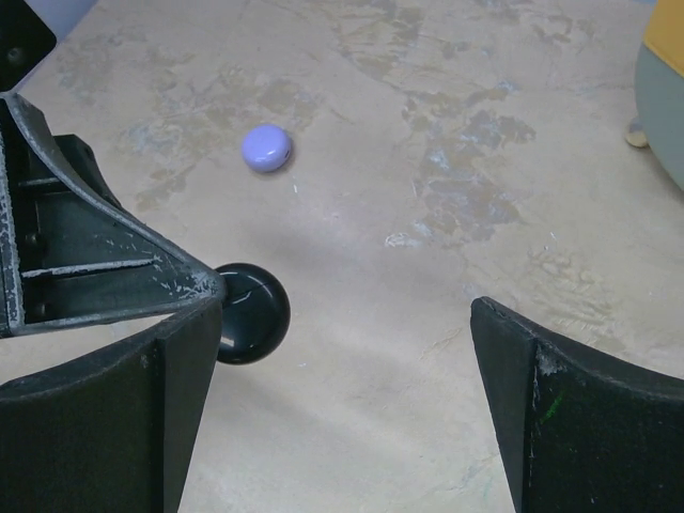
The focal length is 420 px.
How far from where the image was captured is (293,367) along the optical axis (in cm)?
35.0

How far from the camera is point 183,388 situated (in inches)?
4.54

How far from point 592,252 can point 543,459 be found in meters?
0.29

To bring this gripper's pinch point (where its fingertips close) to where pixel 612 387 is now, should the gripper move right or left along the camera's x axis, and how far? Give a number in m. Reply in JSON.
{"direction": "right", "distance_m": 0.046}

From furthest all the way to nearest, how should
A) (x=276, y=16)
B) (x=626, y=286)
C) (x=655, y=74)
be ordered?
(x=276, y=16), (x=626, y=286), (x=655, y=74)

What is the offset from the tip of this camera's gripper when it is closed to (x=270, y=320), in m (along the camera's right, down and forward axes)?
(-0.036, 0.011, 0.048)

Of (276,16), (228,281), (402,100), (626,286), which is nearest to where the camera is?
(228,281)

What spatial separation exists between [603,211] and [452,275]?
0.14m

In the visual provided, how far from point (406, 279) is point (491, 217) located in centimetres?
9.1

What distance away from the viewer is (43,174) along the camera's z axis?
0.18m

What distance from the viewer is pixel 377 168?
0.40 metres

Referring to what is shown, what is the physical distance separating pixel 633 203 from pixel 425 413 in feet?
0.79

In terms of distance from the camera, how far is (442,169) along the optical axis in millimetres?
386

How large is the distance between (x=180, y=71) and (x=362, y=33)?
8.66 inches

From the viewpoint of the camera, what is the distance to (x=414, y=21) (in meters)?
0.45

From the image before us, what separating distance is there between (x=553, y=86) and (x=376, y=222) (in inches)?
8.46

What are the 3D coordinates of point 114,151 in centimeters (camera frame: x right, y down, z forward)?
(-26.5, -12.5, 46.9)

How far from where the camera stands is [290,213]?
1.312 feet

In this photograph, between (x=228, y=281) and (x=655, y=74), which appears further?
(x=655, y=74)

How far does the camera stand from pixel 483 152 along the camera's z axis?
385 mm

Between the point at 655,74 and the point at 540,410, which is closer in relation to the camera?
the point at 540,410

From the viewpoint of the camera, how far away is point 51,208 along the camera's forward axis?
18.0cm

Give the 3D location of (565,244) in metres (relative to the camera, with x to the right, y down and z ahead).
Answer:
(0.178, -0.015, 0.343)

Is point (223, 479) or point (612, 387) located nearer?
point (612, 387)

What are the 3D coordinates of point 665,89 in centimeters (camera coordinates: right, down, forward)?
(21.9, -12.0, 28.7)

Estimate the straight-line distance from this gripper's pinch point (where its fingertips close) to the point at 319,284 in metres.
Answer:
0.22

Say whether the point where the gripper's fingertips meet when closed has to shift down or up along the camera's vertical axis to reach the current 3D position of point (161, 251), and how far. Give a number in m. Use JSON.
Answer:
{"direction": "up", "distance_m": 0.020}
